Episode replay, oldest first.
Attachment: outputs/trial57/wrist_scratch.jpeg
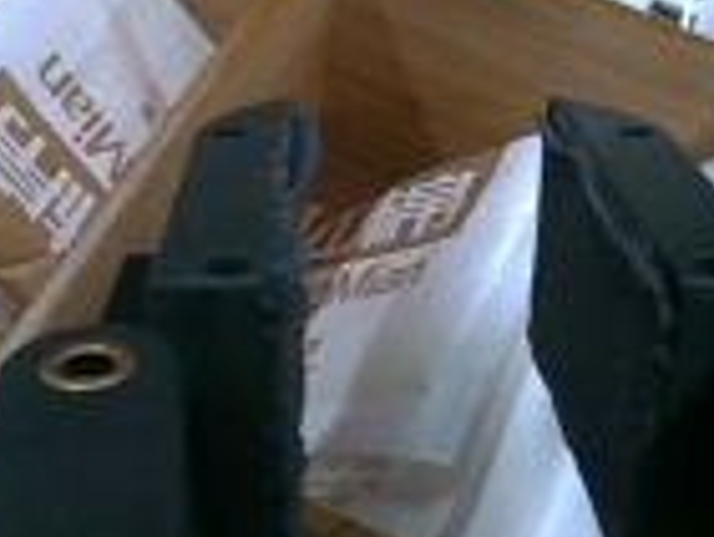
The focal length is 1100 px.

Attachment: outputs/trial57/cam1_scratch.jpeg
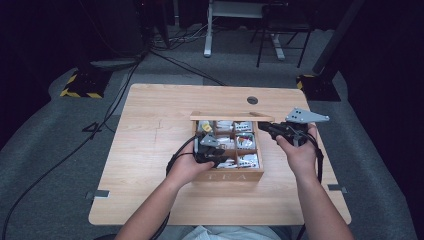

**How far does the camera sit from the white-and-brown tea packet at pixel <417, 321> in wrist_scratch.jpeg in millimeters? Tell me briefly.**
The depth is 121 mm.

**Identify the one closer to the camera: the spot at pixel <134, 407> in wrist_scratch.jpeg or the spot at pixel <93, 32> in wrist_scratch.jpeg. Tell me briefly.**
The spot at pixel <134, 407> in wrist_scratch.jpeg, I think.

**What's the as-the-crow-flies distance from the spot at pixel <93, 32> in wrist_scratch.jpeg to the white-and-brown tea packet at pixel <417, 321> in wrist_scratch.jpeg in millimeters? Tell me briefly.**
~57 mm

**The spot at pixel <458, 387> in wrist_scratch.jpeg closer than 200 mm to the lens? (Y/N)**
Y

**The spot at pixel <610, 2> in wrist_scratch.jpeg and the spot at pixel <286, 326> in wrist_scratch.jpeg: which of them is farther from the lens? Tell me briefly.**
It's the spot at pixel <610, 2> in wrist_scratch.jpeg.

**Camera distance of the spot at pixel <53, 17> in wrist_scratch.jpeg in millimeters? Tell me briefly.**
Around 134 mm.

